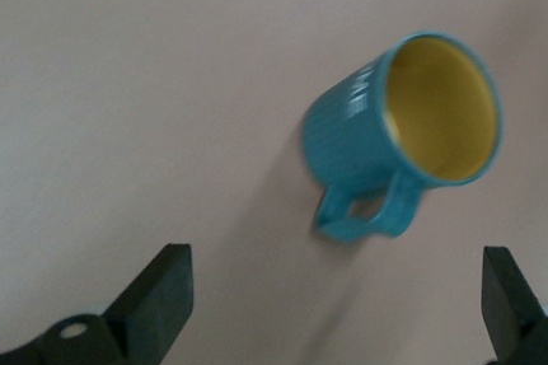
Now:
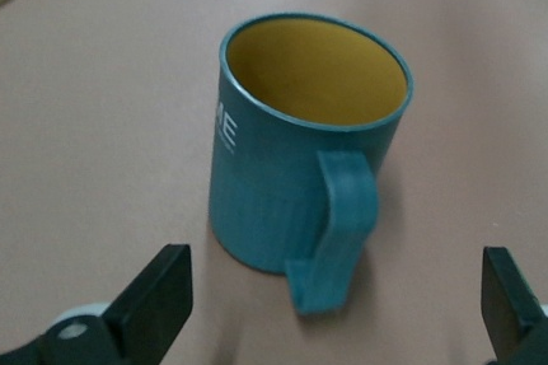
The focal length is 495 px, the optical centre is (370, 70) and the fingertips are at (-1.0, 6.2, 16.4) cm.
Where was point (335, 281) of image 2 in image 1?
[353, 232]
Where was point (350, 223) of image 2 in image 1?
[382, 223]
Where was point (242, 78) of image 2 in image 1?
[395, 61]
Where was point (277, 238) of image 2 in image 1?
[334, 175]
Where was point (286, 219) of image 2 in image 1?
[350, 173]
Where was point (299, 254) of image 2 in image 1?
[341, 191]
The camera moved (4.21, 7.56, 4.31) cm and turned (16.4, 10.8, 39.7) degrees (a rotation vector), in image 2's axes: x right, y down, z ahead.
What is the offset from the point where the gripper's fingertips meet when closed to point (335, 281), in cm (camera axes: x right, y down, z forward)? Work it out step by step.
Match in image 1: (353, 232)
Lens distortion: small
Corrected for the turn = (353, 232) rotated by (-16.4, -10.8, -39.7) degrees = (433, 400)
Parallax in y = 400 − 281 = 119 px
Pixels from centre = 400 − 70 = 330 px
Depth = (focal length × move down − pixels from centre × move ahead) ÷ parallax = (495 × 7.56 − 330 × 4.31) ÷ 119 = (3742.2 − 1422.3) ÷ 119 = 2319.9 ÷ 119 = 19.5 cm
Right of the camera = (x − centre x) × depth ÷ focal length = (335 − 370) × 19.5 ÷ 495 = -1.4 cm
Down from the camera = (y − centre y) × depth ÷ focal length = (281 − 70) × 19.5 ÷ 495 = 8.3 cm
From the fingertips = (right, down, depth) − fingertips = (-1.4, 8.3, 19.5) − (-1.0, 6.2, 16.4) = (-0.4, 2.1, 3.1) cm
Would the fingertips close on that exact spot? no
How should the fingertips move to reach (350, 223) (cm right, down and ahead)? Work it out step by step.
Match in image 1: (382, 223)
Lens distortion: small
Corrected for the turn = (382, 223) rotated by (-16.4, -10.8, -39.7) degrees = (450, 366)
Parallax in y = 366 − 223 = 143 px
Pixels from centre = 366 − 70 = 296 px
Depth = (focal length × move down − pixels from centre × move ahead) ÷ parallax = (495 × 7.56 − 296 × 4.31) ÷ 143 = (3742.2 − 1275.76) ÷ 143 = 2466.44 ÷ 143 = 17.2 cm
Right of the camera = (x − centre x) × depth ÷ focal length = (350 − 370) × 17.2 ÷ 495 = -0.7 cm
Down from the camera = (y − centre y) × depth ÷ focal length = (223 − 70) × 17.2 ÷ 495 = 5.3 cm
From the fingertips = (right, down, depth) − fingertips = (-0.7, 5.3, 17.2) − (-1.0, 6.2, 16.4) = (0.3, -0.9, 0.8) cm
Would the fingertips close on that exact spot? maybe
